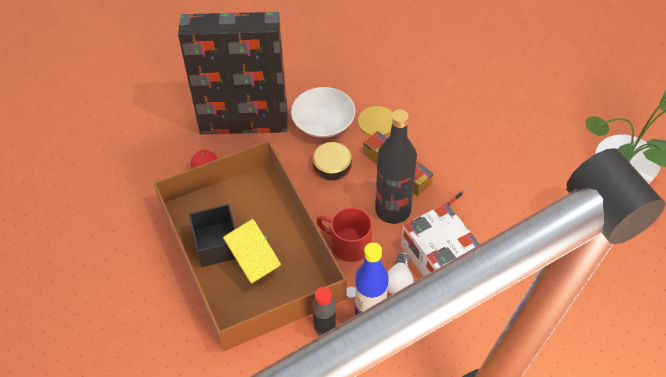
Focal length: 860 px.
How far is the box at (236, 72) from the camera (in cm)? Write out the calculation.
Physical span ~ 20.1 cm
Endpoints: (187, 75), (283, 71)
Apparent span = sqrt((283 - 187)**2 + (75 - 71)**2) = 96 px
Distance = focal length * physical span / apparent span = 860 * 20.1 / 96 = 180.1 cm
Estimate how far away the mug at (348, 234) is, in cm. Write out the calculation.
Physical span ~ 10.6 cm
Endpoints: (341, 211), (356, 261)
Apparent span = sqrt((356 - 341)**2 + (261 - 211)**2) = 52 px
Distance = focal length * physical span / apparent span = 860 * 10.6 / 52 = 175.3 cm
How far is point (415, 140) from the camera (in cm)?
192.1
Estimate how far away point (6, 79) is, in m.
2.048
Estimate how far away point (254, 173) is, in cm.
186.8
